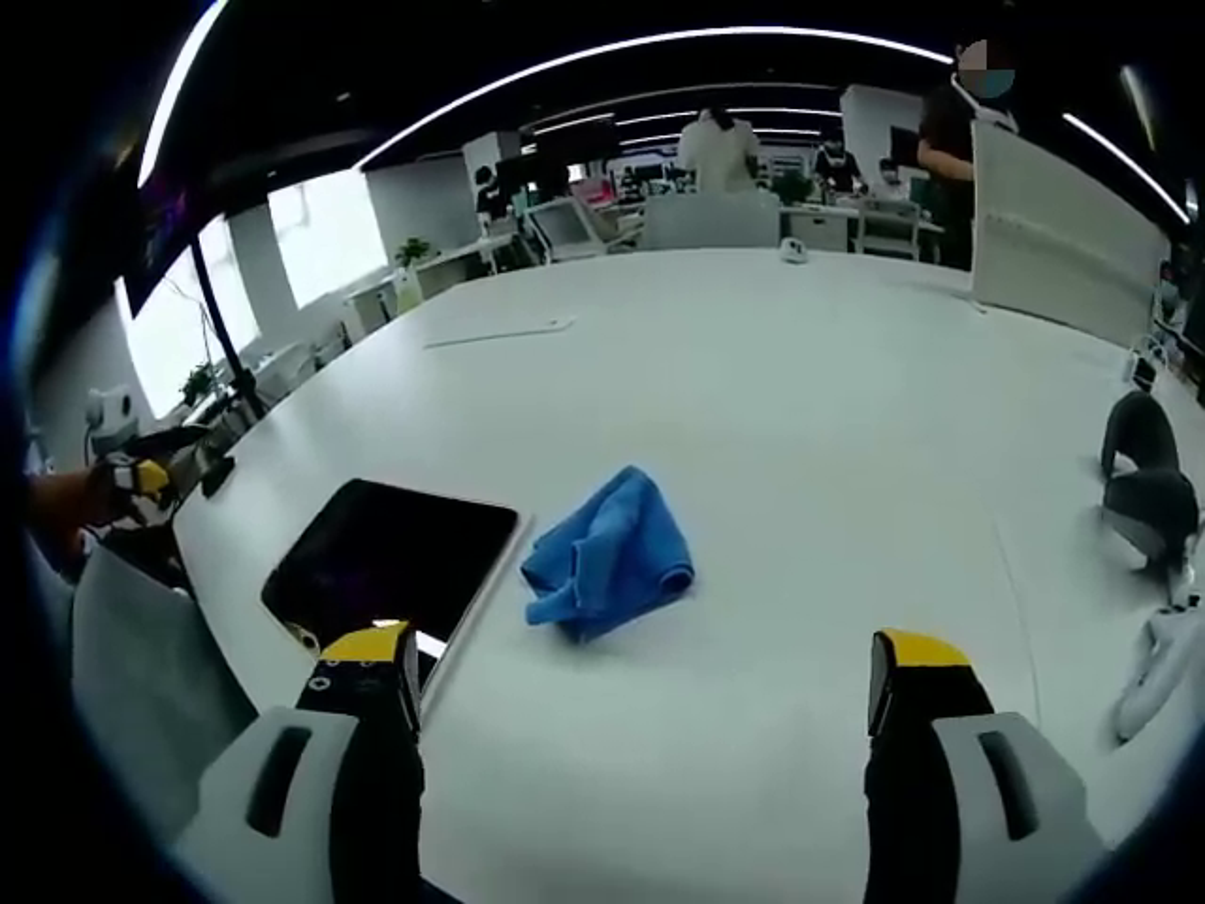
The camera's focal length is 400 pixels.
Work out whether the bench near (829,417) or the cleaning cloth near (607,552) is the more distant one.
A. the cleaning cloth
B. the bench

B

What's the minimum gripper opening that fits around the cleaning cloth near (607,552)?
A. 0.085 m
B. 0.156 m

A

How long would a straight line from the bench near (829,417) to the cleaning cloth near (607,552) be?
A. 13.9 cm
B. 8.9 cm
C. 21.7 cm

C

